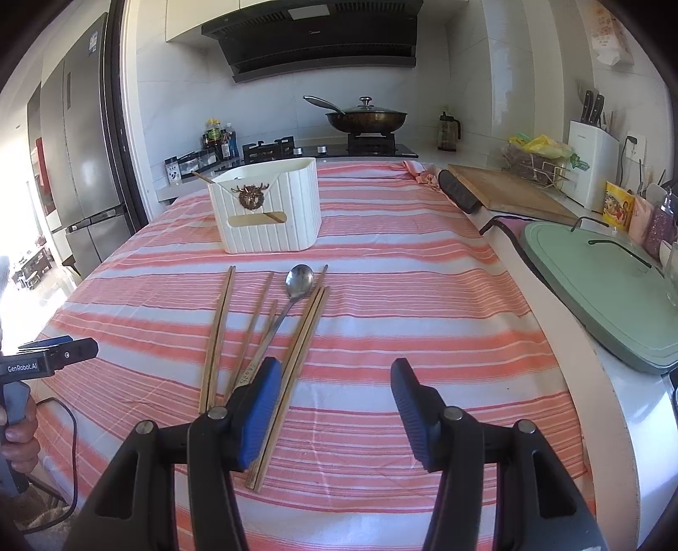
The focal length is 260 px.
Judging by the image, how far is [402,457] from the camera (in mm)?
151

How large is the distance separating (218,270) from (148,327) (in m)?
0.137

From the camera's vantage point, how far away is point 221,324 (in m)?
0.270

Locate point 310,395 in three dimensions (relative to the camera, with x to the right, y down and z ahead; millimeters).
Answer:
(-19, 83, 201)

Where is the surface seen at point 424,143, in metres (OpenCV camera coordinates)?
(0.448, -0.746, 1.090)

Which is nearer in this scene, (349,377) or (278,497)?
(278,497)

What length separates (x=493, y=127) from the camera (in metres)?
0.618

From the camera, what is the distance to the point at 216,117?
1088 mm

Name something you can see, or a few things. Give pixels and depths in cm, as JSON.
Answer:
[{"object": "metal spoon", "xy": [292, 293], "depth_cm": 30.1}]

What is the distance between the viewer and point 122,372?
0.214 m

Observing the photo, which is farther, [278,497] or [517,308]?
[517,308]

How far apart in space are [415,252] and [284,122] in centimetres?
117.6

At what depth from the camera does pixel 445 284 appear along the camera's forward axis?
30.0 cm

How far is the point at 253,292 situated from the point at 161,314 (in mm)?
135

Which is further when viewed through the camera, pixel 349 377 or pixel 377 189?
pixel 377 189

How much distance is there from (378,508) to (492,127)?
985 mm

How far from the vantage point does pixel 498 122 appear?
60.1cm

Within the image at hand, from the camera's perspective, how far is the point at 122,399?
0.185 metres
